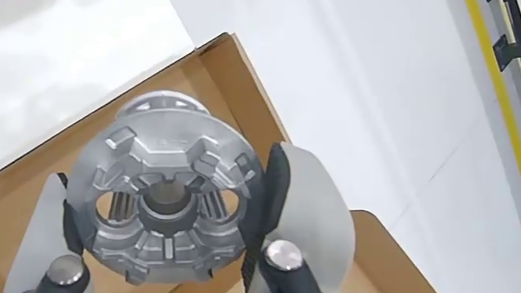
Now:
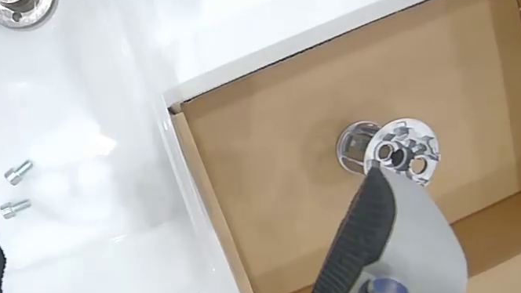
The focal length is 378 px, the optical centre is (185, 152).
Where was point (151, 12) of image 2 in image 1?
out of view
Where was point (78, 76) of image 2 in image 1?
out of view
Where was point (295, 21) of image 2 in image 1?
[28, 125]
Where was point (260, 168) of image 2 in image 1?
hidden
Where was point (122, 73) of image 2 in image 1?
out of view
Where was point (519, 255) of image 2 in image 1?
hidden
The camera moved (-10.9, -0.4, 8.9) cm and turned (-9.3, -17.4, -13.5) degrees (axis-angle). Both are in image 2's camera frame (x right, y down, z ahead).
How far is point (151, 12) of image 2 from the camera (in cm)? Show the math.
Match in image 1: out of view, so can't triangulate
Estimated depth: about 28.5 cm
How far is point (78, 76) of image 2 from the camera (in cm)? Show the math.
Match in image 1: out of view, so can't triangulate
Estimated depth: about 29.3 cm
